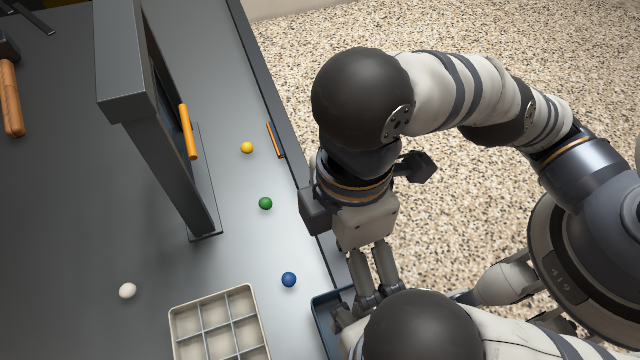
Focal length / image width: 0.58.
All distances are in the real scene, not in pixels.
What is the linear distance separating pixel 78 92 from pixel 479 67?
41.23 inches

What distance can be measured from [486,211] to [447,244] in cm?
26.8

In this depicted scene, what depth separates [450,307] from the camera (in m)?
0.21

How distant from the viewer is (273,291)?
0.72 m

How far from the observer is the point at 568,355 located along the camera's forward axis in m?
0.22

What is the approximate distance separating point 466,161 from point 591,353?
1.79m

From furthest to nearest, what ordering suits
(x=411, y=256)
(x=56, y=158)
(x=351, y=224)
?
1. (x=411, y=256)
2. (x=56, y=158)
3. (x=351, y=224)

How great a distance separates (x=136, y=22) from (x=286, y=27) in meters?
2.17

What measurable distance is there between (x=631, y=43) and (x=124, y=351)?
3.17 m

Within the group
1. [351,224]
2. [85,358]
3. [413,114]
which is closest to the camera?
[413,114]

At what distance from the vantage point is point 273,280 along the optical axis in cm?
73.0

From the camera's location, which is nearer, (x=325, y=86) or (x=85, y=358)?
(x=325, y=86)

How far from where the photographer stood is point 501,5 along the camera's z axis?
267.1 cm

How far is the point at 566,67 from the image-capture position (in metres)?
2.31

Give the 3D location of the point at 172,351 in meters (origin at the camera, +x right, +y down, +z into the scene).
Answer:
(-0.257, 0.299, 0.660)

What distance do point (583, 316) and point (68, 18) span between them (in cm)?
155.5

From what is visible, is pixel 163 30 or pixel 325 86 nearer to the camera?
pixel 325 86

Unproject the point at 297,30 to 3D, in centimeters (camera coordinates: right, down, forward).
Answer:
(-14.9, -99.1, 251.2)

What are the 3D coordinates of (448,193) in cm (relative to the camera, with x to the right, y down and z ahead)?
(61.4, 6.5, 181.2)

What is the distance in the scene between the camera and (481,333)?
21.9cm

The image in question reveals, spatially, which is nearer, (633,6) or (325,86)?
(325,86)

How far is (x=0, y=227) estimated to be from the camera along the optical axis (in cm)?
79.2

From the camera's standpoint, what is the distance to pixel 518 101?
1.324ft
